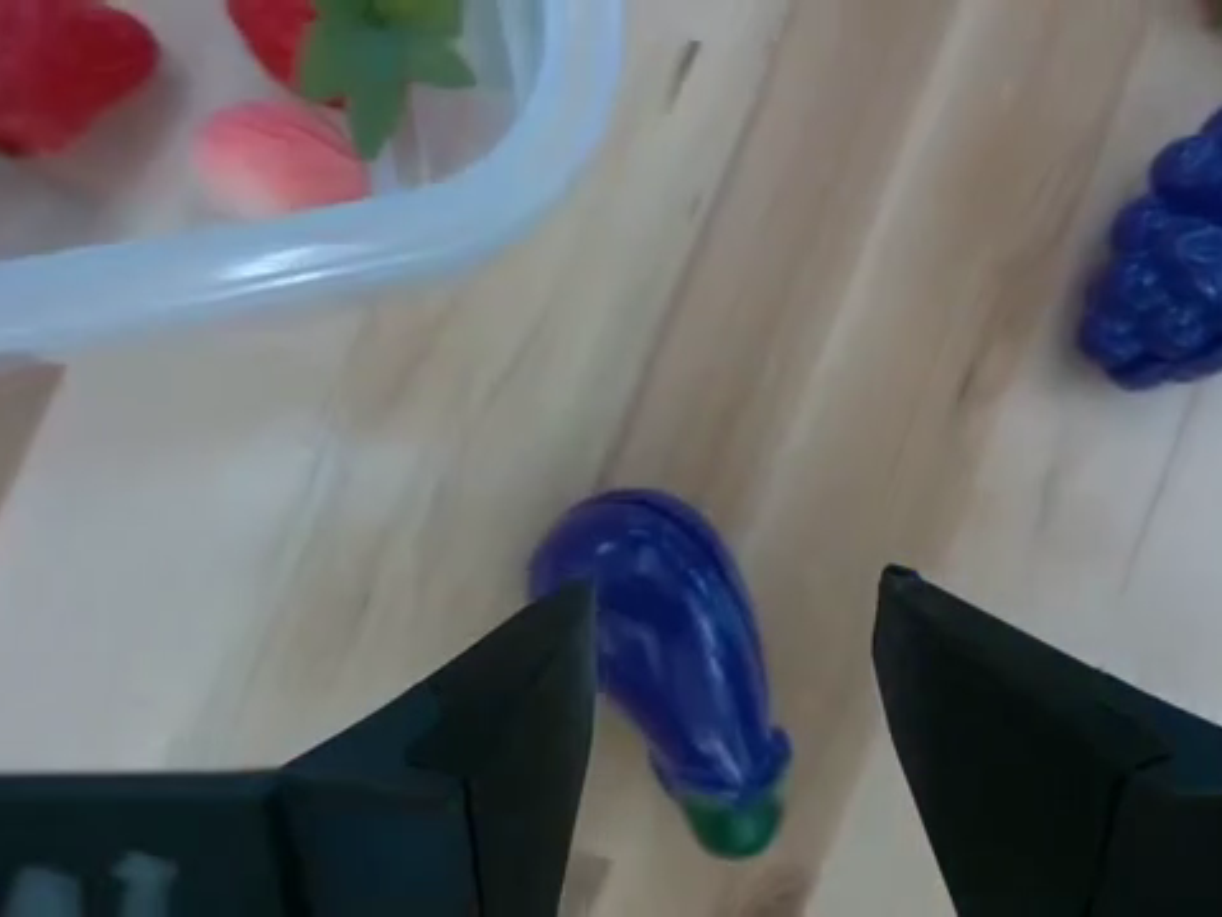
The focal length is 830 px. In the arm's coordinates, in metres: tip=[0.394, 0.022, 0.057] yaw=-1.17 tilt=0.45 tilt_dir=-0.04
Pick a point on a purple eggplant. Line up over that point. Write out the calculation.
Purple eggplant: at (668, 635)
Spot straight below the gripper: (676, 588)
Gap right in the image ≈ -0.001 m
Gap up in the image ≈ -0.008 m
Image right, in the arm's axes = (cos(yaw), sin(yaw)) = (cos(-1.17), sin(-1.17)) = (0.390, -0.921)
Image up, in the arm's axes = (-sin(yaw), cos(yaw)) = (0.921, 0.390)
Move = gap right × image right + gap up × image up = -0.001 × (0.390, -0.921) + (-0.008) × (0.921, 0.390) = (-0.008, -0.002) m
Goal = tip + move = (0.394, 0.022) + (-0.008, -0.002) = (0.386, 0.020) m
Distance to move = √((-0.008)² + (-0.002)²) = 0.008 m
Lined up already (within 0.02 m)? 0.008 < 0.02, so yes
